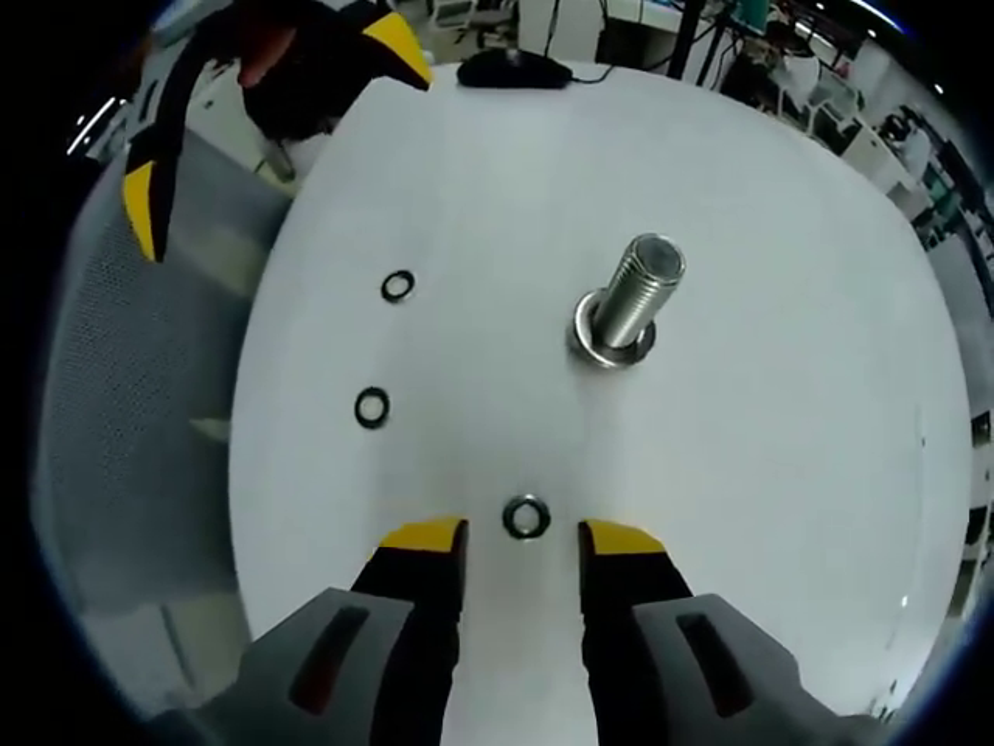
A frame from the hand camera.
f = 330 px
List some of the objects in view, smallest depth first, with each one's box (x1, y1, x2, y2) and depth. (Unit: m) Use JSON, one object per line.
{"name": "silver metal bolt", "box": [572, 233, 685, 368], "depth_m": 0.115}
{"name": "metal ring", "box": [502, 494, 551, 541], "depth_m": 0.128}
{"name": "metal ring", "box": [570, 289, 657, 370], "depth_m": 0.131}

